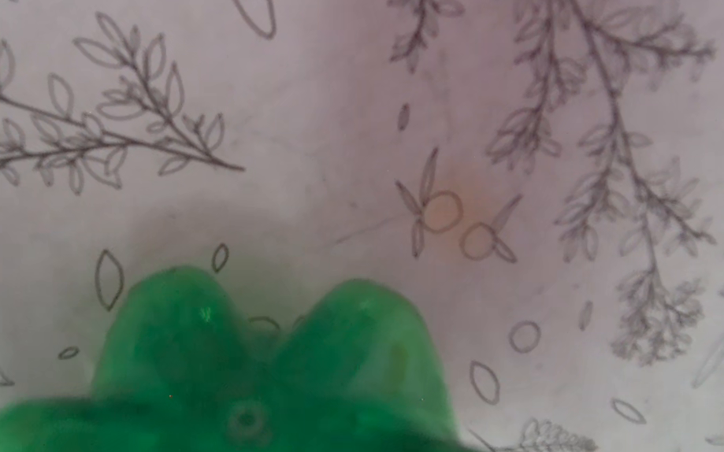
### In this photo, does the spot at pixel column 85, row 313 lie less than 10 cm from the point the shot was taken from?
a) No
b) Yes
b) Yes

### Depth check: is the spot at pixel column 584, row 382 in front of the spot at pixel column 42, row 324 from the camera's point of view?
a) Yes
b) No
b) No

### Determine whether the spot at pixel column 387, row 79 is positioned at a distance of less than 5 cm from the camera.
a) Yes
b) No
b) No

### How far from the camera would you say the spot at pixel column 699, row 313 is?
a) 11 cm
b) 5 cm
a) 11 cm

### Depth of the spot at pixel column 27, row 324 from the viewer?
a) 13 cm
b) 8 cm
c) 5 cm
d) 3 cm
b) 8 cm

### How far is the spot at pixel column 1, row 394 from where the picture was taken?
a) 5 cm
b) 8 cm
b) 8 cm

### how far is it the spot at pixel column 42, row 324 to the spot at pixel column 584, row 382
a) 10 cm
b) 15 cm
a) 10 cm

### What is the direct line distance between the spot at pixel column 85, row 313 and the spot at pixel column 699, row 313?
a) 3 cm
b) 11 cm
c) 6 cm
b) 11 cm

